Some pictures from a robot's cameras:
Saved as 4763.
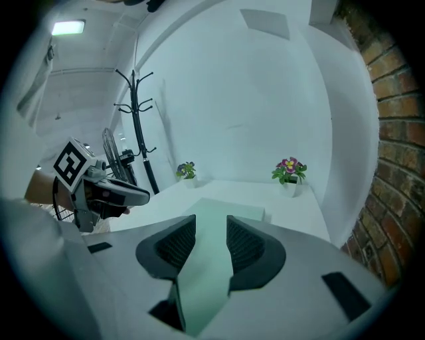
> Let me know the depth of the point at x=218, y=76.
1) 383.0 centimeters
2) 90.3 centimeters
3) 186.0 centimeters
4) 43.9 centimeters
4
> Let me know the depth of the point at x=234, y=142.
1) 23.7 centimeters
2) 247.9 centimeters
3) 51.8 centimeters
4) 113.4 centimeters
3
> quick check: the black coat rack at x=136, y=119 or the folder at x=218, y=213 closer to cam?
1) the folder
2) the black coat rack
1
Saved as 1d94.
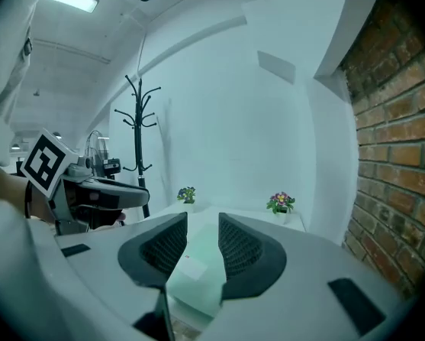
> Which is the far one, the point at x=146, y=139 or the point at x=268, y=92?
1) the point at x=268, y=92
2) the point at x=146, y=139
2
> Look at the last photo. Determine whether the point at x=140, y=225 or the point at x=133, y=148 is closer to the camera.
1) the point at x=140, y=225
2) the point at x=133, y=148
1
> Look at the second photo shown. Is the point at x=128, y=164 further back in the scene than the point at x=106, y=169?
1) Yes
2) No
1
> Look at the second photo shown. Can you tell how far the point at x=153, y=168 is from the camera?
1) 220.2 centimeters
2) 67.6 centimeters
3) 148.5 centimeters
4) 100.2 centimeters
4
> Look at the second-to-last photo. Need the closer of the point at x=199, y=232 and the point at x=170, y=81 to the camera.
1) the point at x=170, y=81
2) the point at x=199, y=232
2
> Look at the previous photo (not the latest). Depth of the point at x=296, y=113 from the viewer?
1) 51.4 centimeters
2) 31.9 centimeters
2
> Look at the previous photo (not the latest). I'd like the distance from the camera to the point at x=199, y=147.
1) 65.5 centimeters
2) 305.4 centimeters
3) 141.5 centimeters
1
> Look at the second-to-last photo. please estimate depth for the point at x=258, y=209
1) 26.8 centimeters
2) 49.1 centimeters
1
